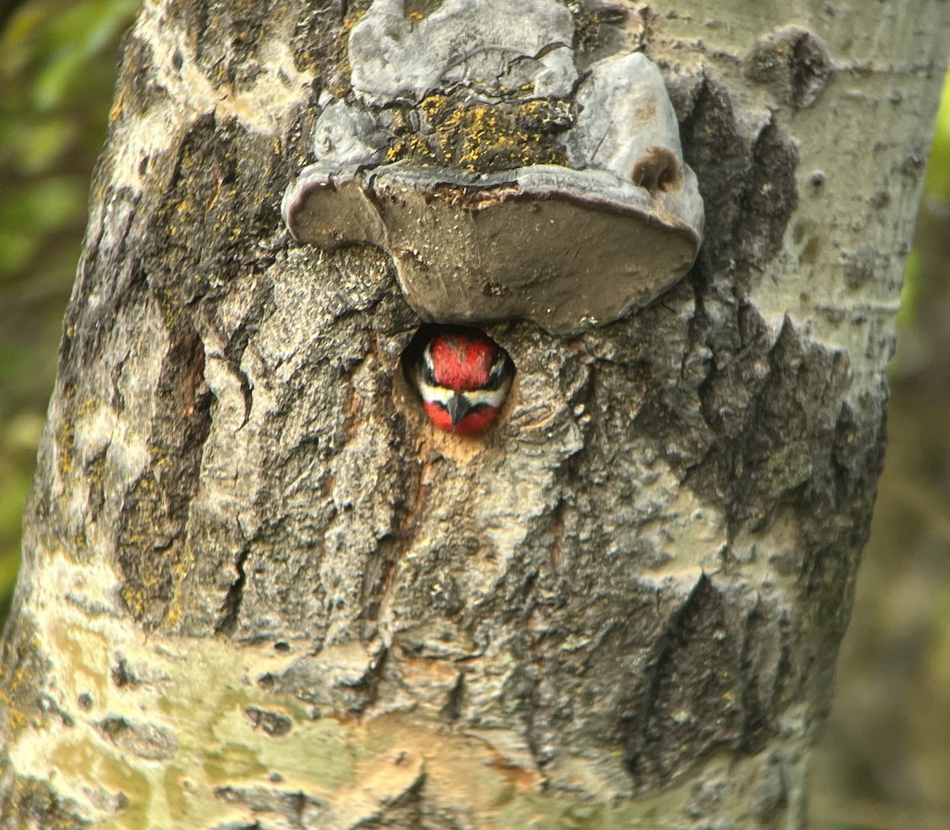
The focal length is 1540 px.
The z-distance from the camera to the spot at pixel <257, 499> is 49 cm.
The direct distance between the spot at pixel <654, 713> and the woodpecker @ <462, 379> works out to 13 cm.
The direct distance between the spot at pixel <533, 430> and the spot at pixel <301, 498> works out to 8 cm.
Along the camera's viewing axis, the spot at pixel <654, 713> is 50 cm out.
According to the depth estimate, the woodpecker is 50 cm from the camera.
